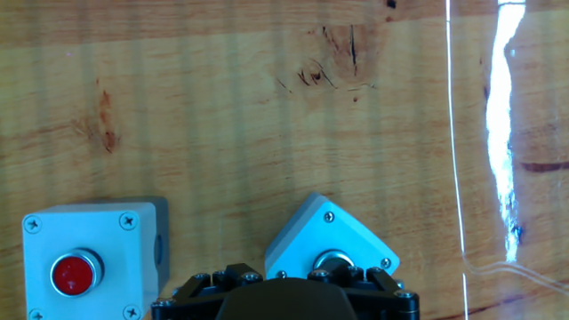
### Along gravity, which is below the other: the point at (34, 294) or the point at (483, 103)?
point at (483, 103)

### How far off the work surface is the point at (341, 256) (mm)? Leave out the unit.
84

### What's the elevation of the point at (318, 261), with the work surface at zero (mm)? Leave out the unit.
81

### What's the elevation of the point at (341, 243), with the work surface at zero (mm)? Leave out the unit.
74

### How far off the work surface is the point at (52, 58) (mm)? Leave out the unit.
0

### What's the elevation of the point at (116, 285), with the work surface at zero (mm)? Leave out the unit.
85

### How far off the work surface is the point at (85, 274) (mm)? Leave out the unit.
97

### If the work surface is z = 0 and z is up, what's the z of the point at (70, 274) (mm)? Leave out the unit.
97

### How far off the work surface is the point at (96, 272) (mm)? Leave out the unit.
95

